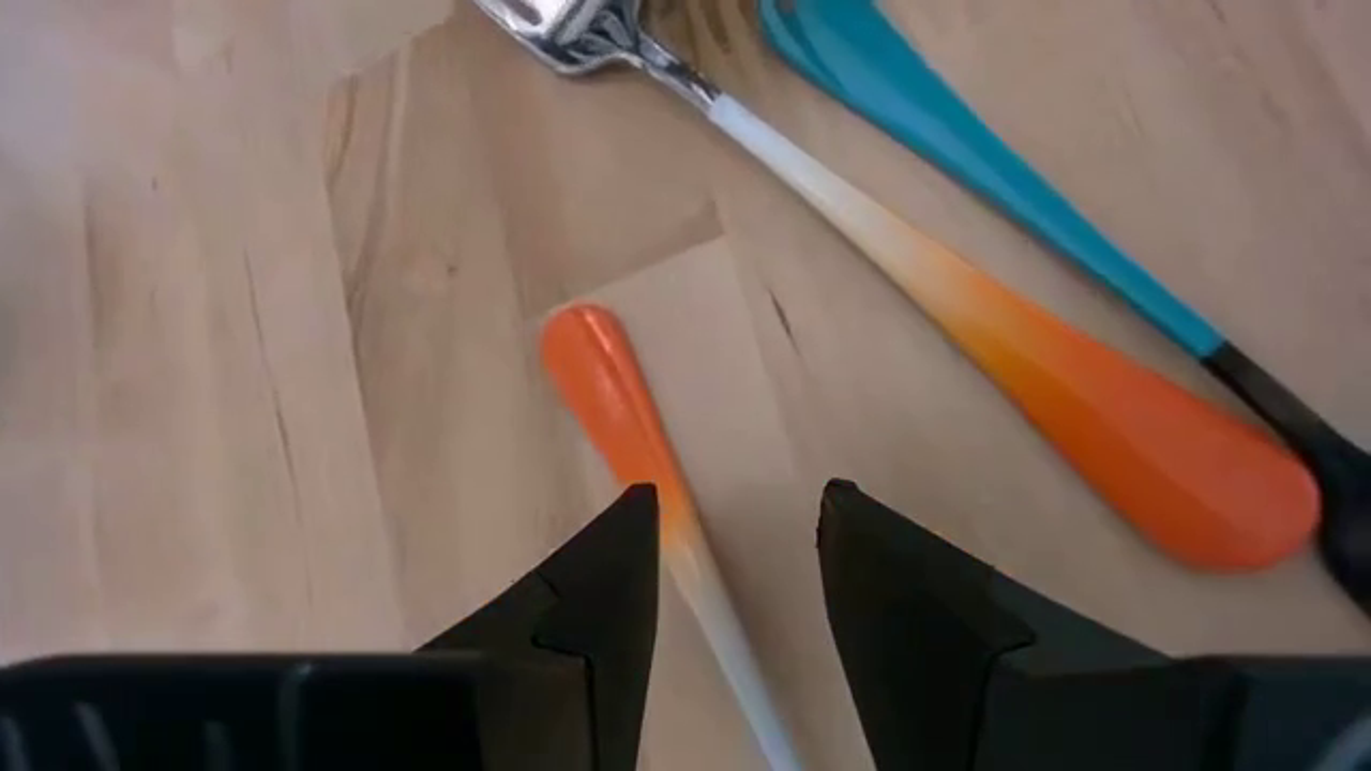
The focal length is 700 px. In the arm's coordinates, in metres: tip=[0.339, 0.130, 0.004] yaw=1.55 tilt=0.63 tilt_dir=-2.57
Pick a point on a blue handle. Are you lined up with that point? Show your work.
Blue handle: pixel (836, 39)
Spot straight below the gripper: (773, 507)
Error right in the image ≈ 0.014 m
Error up in the image ≈ 0.084 m
Image right, in the arm's axes = (cos(yaw), sin(yaw)) = (cos(1.55), sin(1.55)) = (0.021, 1.000)
Image up, in the arm's axes = (-sin(yaw), cos(yaw)) = (-1.000, 0.021)
Move = error right × image right + error up × image up = 0.014 × (0.021, 1.000) + 0.084 × (-1.000, 0.021) = (-0.084, 0.016) m
New position = tip + move = (0.339, 0.130) + (-0.084, 0.016) = (0.255, 0.146) m
Distance to move = √((-0.084)² + 0.016²) = 0.086 m
Lined up (within 0.02 m)? 0.086 ≥ 0.02, so no
